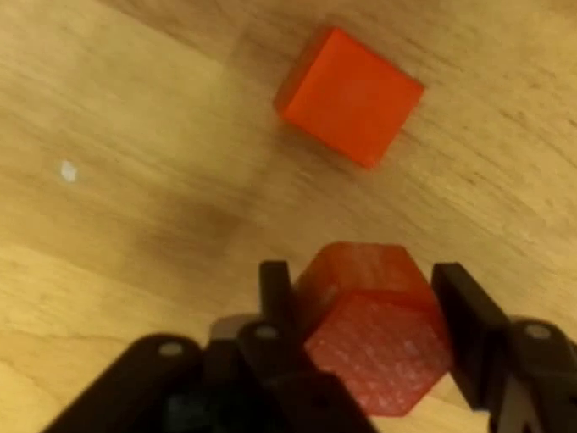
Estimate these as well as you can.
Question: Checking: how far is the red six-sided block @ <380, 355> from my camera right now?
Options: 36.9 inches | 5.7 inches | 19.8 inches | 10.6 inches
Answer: 5.7 inches

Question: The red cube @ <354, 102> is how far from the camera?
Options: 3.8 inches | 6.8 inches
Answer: 6.8 inches

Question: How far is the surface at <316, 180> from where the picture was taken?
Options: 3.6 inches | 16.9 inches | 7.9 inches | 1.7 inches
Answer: 7.9 inches

